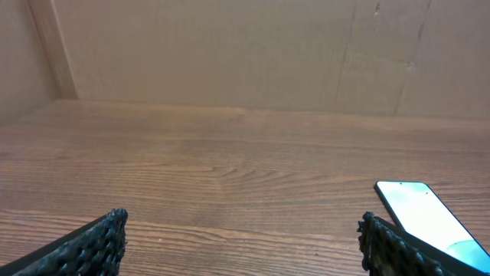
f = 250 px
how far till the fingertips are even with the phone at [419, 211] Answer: 0.172 m
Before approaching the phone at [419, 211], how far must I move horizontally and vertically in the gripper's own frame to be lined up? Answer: right 0.223 m, down 0.151 m
